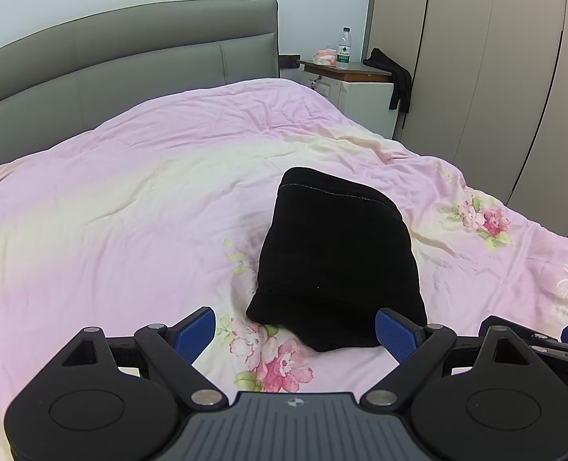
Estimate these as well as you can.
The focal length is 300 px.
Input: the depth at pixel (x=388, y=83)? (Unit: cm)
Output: 179.8
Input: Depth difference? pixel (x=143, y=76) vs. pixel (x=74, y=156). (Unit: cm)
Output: 19.6
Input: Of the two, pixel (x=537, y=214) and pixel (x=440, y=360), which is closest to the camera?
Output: pixel (x=440, y=360)
